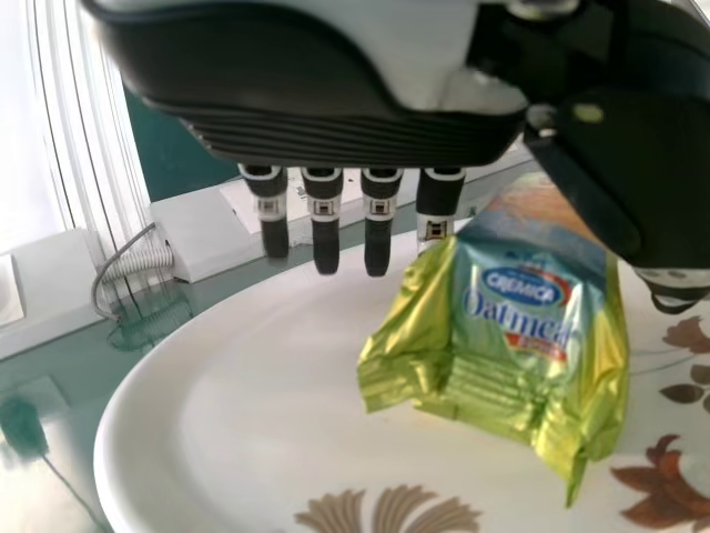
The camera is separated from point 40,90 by 36.7 cm.
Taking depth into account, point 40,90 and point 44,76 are 1.7 cm apart.
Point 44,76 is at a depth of 36.7 cm.
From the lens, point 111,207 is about 41.6 cm away.
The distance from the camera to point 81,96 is 38.9 cm.
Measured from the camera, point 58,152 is 38.3 cm away.
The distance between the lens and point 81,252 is 36.7 cm.
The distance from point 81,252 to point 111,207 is 7.0 cm.
